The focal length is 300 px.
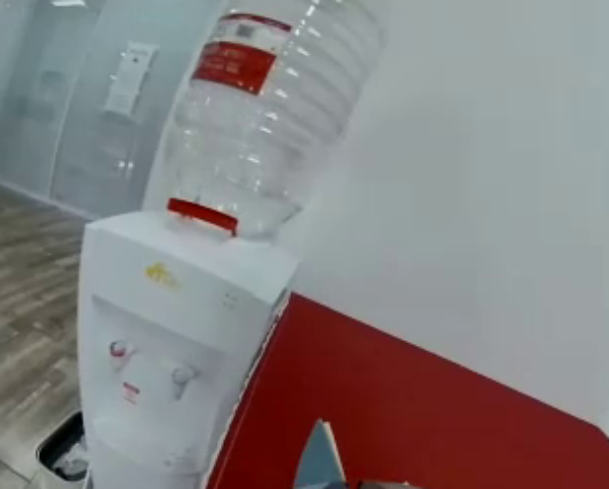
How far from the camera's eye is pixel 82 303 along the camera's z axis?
16.65 inches

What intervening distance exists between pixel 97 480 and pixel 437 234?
3.195 ft

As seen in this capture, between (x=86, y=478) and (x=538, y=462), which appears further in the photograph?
(x=86, y=478)

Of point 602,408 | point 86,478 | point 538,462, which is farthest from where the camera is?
point 602,408

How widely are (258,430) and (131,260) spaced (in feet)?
0.937

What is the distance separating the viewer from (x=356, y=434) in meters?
0.301

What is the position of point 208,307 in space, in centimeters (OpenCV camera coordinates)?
(-12.9, 7.9, 39.1)

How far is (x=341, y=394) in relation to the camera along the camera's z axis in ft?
1.222

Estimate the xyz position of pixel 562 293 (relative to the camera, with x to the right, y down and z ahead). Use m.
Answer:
(0.662, 0.085, 0.604)

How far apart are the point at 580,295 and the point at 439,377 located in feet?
1.566

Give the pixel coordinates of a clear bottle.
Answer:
(271, 80)

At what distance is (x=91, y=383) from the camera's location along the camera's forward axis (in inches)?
17.87

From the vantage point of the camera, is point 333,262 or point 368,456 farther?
point 333,262

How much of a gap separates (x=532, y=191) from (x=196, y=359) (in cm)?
76.2

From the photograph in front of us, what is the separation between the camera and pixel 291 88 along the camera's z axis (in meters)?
0.402

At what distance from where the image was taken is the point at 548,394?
0.634 metres

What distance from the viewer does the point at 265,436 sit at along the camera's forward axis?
258 mm

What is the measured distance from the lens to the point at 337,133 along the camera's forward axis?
0.492 metres
